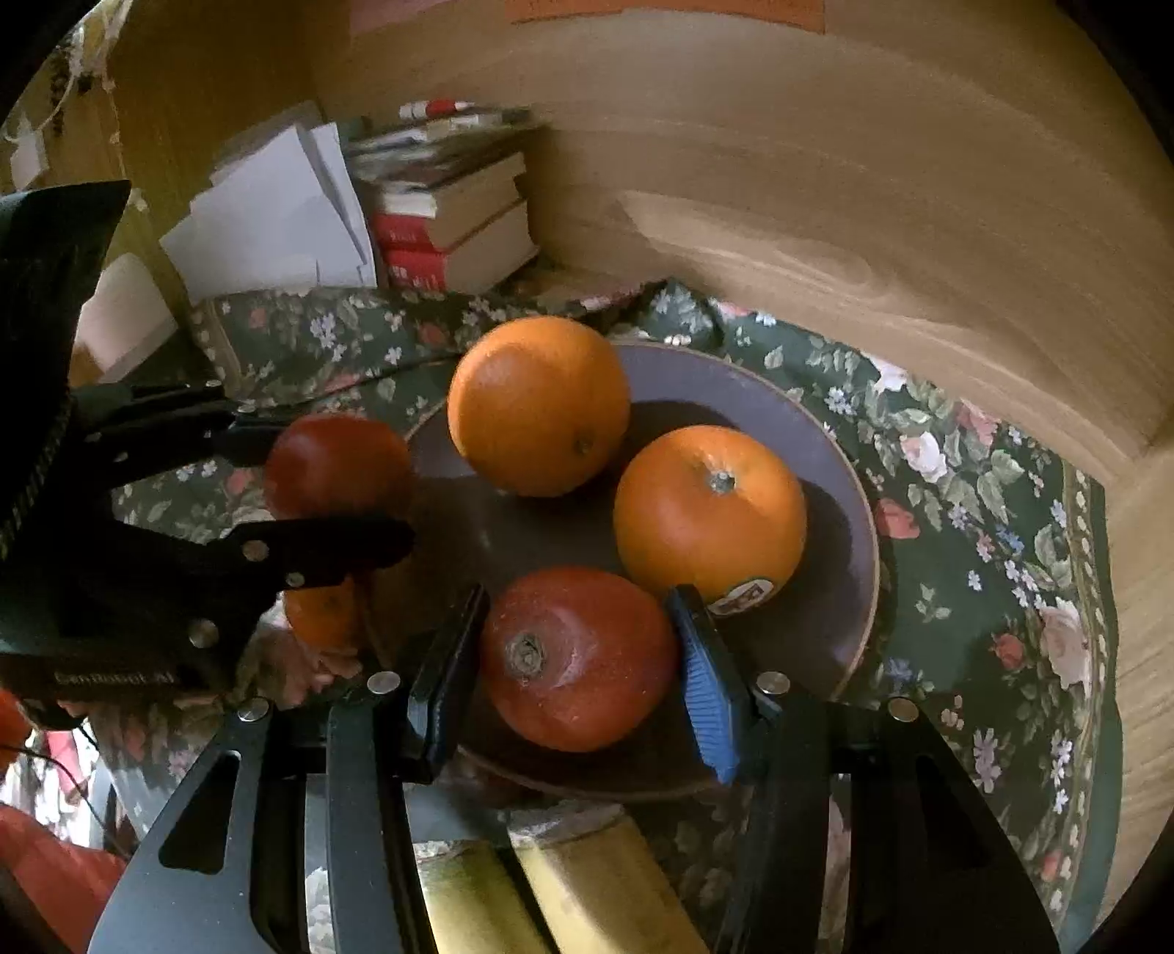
### How wide is the orange at x=540, y=398, so I know how far to open the claw? I need it in centimeters. A rough figure will do. Number only.
6

### How far off is the shallow brown plate at x=475, y=531 from whoever took this picture? I need it in centimeters. A rough figure will do. Number only.
18

### Give me the depth of the orange at x=540, y=398. I need it in centimeters. A rough figure will do. Number only.
14

